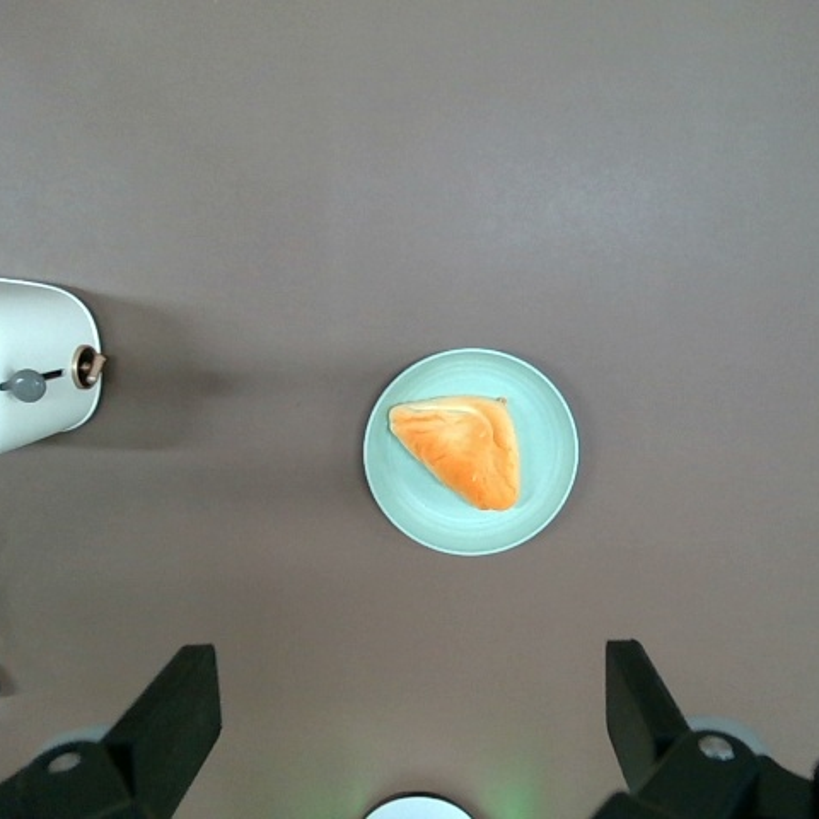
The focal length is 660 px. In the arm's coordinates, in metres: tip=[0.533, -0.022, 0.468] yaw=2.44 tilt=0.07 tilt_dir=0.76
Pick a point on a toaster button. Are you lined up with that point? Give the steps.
Toaster button: pixel (29, 386)
Where the gripper would land: (454, 367)
Error right in the picture: about -0.304 m
Error up in the picture: about 0.014 m, after correcting for the viewing angle (in raw pixels, the point is below the landing spot)
Picture right, in the arm's axes = (cos(yaw), sin(yaw)) = (cos(2.44), sin(2.44)) = (-0.764, 0.645)
Picture up, in the arm's axes = (-sin(yaw), cos(yaw)) = (-0.645, -0.764)
Move = error right * picture right + error up * picture up = -0.304 * (-0.764, 0.645) + 0.014 * (-0.645, -0.764) = (0.223, -0.207) m
Target = tip + move = (0.533, -0.022) + (0.223, -0.207) = (0.756, -0.229) m
Distance to move = sqrt(0.223^2 + (-0.207)^2) = 0.304 m
Lined up (within 0.02 m)? 0.304 >= 0.02, so no
